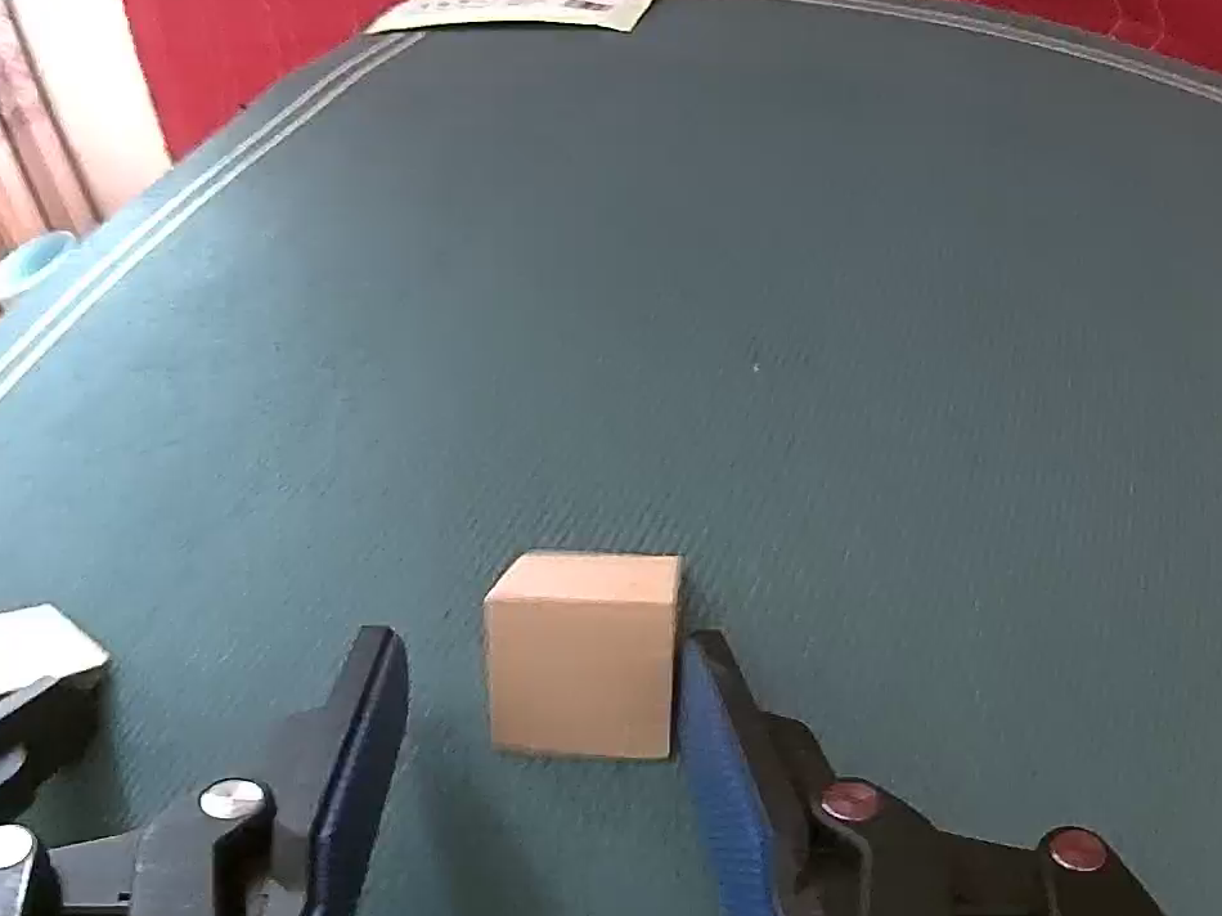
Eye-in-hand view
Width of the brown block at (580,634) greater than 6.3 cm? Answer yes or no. no
